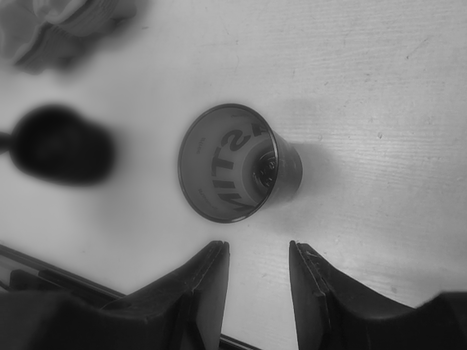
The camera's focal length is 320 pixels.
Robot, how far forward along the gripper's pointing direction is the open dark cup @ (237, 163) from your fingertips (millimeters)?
145 mm

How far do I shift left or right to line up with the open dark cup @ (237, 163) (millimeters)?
Left by 19 mm

